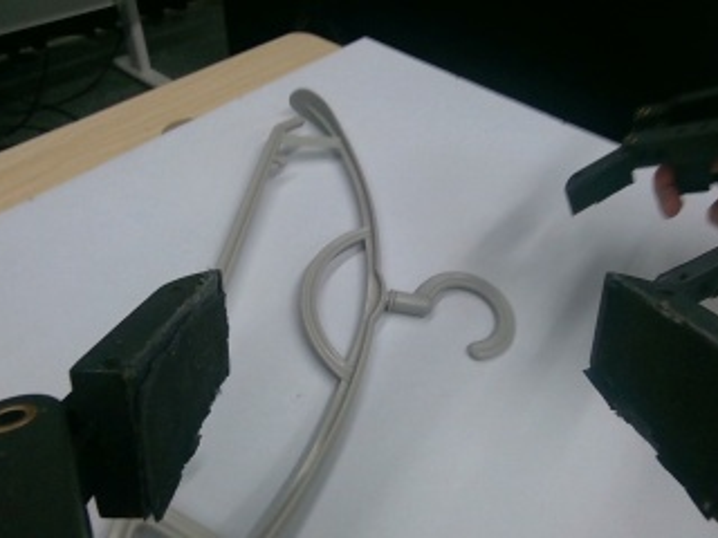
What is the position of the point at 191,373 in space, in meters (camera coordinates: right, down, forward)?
(-0.028, 0.017, 0.081)

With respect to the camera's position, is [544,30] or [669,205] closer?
[669,205]

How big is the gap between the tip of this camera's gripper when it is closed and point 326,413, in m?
0.166

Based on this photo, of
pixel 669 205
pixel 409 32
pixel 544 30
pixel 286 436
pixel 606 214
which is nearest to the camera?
pixel 286 436

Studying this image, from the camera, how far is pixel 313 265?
1.067 feet

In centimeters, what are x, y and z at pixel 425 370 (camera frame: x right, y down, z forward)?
(3.9, 6.0, 28.4)

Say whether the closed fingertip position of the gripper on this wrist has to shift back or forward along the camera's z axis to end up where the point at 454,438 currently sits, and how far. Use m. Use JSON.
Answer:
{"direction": "forward", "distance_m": 0.145}

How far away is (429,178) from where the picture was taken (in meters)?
0.407

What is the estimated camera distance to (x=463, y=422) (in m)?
0.265

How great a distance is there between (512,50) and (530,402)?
515mm

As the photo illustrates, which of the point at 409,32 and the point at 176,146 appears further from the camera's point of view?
the point at 409,32

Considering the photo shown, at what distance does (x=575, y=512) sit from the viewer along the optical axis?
0.239 meters

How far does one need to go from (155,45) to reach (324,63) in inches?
68.73

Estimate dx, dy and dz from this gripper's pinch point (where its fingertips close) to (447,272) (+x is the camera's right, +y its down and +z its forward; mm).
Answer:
(49, -5, 220)

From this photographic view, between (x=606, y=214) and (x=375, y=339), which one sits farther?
(x=606, y=214)

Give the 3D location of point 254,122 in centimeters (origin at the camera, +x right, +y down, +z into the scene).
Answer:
(-9.4, -13.2, 43.9)

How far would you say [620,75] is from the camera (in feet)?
1.820

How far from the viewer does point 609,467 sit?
0.256 meters

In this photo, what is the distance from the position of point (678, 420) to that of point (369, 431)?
197mm

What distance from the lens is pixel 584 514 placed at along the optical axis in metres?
0.238

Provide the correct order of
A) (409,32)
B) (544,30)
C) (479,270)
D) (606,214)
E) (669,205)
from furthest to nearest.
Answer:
(409,32) > (544,30) > (606,214) > (479,270) > (669,205)

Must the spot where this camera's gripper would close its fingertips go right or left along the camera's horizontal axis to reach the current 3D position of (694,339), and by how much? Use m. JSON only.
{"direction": "right", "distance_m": 0.039}

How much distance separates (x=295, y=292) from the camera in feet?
1.032

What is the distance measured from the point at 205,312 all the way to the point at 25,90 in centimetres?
199.5

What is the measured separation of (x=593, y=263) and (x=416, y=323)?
0.152 metres

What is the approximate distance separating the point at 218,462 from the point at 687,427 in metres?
0.216

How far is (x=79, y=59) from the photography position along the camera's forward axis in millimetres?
1811
